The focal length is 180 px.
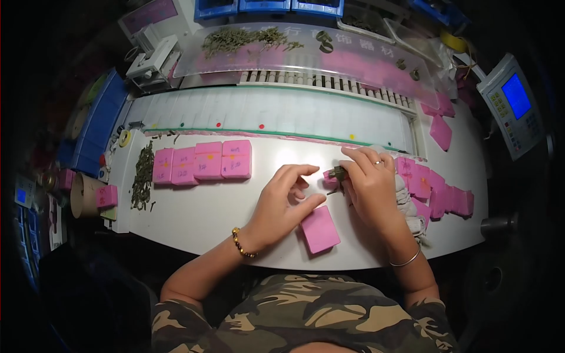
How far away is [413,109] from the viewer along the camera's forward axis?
398 millimetres

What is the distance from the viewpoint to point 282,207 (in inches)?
9.44

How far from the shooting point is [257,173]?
0.35m

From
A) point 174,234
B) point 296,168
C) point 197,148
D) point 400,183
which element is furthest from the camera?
point 174,234

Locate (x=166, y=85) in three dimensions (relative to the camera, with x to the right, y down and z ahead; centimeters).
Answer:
(-33.8, -26.1, 38.4)

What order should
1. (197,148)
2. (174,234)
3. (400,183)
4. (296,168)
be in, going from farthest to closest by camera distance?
(174,234)
(197,148)
(400,183)
(296,168)

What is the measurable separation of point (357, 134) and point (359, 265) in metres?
0.28

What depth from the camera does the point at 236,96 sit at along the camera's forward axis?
37.3 cm

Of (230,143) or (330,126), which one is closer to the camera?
(230,143)

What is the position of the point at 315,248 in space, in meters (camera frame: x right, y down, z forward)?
(0.051, 0.119, 0.280)

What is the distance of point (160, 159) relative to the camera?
12.51 inches

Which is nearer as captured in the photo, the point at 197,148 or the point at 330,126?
the point at 197,148

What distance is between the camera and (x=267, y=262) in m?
0.32

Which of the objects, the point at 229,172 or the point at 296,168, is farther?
the point at 229,172

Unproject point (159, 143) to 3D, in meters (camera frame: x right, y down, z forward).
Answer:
(-0.305, -0.081, 0.359)

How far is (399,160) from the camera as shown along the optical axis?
334mm

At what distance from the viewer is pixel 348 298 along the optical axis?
0.20m

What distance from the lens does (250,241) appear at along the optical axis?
0.23m

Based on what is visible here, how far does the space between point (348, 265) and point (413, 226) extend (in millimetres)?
149

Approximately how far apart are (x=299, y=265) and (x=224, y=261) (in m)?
0.15

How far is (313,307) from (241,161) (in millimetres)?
265

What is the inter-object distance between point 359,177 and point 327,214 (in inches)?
3.57

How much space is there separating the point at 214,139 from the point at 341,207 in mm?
294
